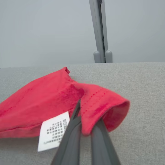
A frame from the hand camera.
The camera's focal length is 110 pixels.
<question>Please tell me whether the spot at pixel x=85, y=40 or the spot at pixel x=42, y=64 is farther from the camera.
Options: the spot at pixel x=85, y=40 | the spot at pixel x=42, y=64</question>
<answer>the spot at pixel x=42, y=64</answer>
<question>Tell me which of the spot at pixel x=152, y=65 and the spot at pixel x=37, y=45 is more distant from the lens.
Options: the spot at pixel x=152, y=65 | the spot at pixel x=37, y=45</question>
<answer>the spot at pixel x=37, y=45</answer>
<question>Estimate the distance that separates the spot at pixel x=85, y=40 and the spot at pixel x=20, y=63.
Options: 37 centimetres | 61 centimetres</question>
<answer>61 centimetres</answer>
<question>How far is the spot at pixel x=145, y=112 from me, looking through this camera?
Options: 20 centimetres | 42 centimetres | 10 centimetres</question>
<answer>20 centimetres</answer>
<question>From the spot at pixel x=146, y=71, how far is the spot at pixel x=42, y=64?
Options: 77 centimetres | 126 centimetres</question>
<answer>77 centimetres</answer>
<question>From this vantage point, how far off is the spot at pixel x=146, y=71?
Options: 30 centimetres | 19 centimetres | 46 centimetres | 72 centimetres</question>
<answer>30 centimetres</answer>
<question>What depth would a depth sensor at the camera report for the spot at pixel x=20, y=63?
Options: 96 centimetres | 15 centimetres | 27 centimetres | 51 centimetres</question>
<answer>96 centimetres</answer>
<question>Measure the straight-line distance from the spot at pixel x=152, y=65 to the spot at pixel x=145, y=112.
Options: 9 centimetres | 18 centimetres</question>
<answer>18 centimetres</answer>
